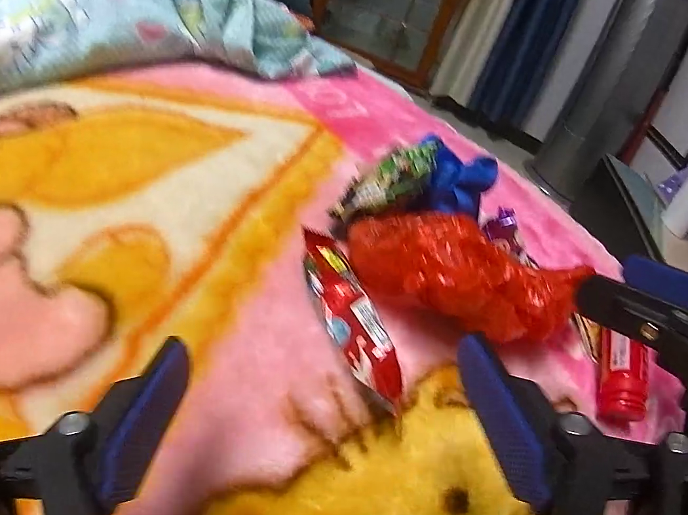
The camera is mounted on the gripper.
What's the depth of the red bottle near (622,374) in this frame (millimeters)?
175
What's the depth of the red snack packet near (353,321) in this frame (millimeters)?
173
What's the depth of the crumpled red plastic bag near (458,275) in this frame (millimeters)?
161
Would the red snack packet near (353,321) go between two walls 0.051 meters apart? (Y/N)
Y
